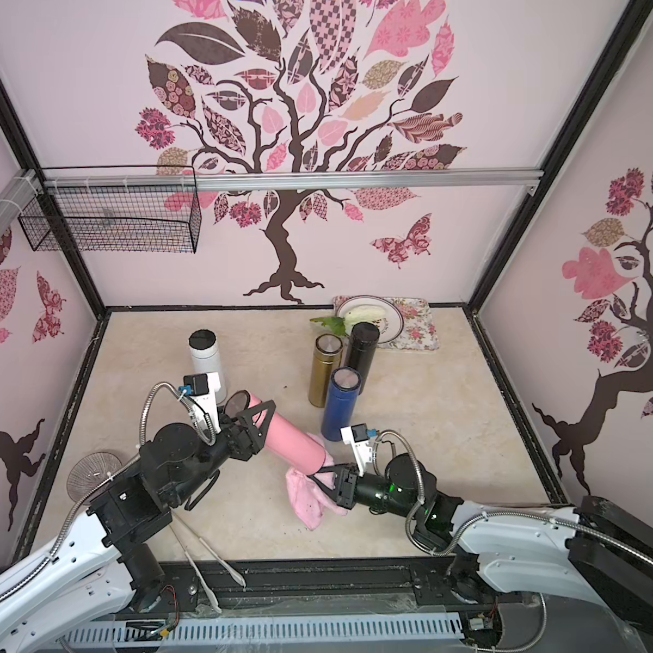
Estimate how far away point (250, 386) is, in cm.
105.2
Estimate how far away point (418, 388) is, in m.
1.06
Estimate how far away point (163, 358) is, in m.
1.11
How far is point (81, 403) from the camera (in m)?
1.01
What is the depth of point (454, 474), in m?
0.91
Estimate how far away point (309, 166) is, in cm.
94.7
